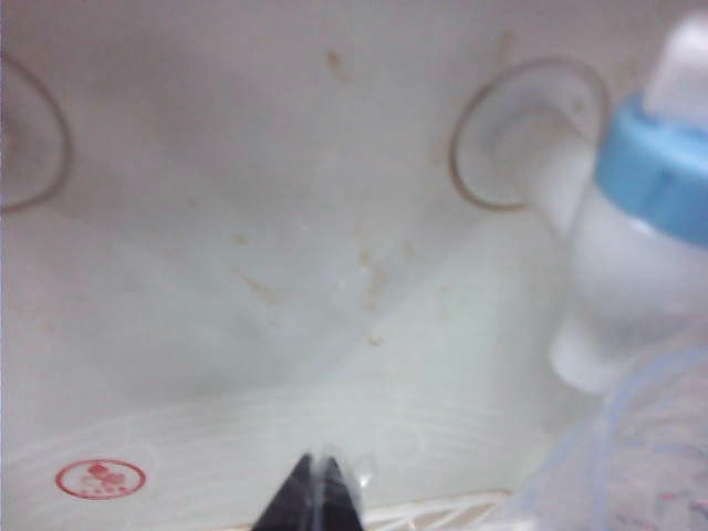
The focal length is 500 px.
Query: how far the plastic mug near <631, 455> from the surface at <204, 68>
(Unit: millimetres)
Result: 120 millimetres
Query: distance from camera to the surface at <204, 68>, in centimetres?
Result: 8.3 centimetres
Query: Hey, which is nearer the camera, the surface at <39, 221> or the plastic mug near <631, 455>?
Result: the surface at <39, 221>
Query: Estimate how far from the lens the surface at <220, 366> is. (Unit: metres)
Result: 0.129 metres
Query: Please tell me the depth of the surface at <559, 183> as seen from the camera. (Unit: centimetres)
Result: 8.3 centimetres
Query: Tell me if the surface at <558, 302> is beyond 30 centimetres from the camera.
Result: no
